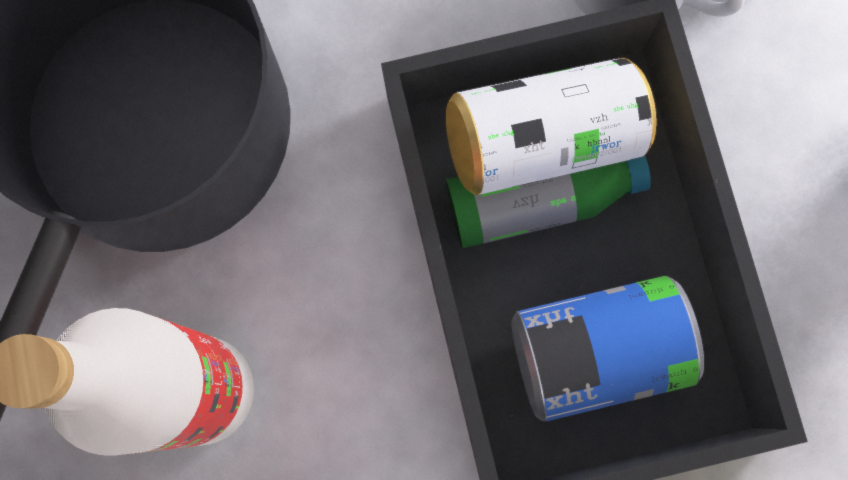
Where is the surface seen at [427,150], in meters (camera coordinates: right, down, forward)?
(0.003, -0.065, 0.731)

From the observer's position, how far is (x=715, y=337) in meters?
0.703

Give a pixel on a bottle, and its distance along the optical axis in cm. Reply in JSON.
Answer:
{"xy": [129, 383], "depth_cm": 48.4}

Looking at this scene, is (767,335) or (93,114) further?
(93,114)

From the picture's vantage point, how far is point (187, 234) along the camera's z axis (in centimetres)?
68.6

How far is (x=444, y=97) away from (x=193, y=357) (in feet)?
0.949

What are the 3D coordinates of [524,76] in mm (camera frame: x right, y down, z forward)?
(73, -119, 734)

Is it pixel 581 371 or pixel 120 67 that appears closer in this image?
pixel 581 371

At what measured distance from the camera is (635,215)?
71.9 centimetres

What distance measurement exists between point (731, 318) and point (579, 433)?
5.08 inches

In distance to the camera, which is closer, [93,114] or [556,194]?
[556,194]

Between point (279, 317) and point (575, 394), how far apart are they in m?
0.217

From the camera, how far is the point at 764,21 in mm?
746

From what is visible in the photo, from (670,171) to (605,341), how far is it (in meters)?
0.159

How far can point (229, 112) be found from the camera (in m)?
0.738

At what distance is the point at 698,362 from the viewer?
636 mm

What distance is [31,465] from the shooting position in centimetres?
70.1

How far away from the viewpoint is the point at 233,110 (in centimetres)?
73.8
